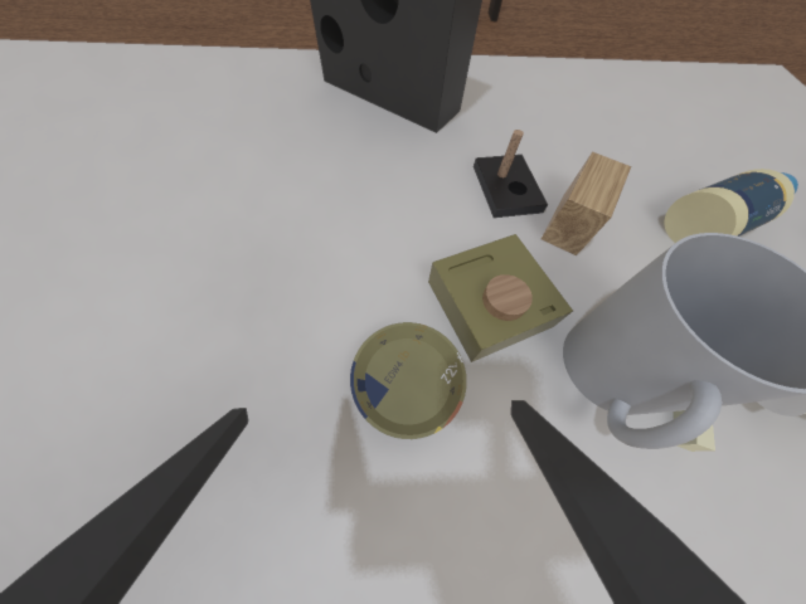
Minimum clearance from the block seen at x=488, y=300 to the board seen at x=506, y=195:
4.5 cm
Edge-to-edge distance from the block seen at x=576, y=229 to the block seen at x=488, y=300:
4.3 cm
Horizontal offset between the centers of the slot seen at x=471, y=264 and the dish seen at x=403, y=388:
9.6 cm
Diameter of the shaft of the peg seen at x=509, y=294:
3.2 cm
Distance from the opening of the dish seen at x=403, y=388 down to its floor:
0.9 cm
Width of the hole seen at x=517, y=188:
1.9 cm
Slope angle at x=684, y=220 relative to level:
90 degrees
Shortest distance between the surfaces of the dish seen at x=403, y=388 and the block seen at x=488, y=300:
0.9 cm
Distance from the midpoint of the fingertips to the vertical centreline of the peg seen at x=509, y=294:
12.2 cm
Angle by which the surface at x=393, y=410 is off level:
0 degrees
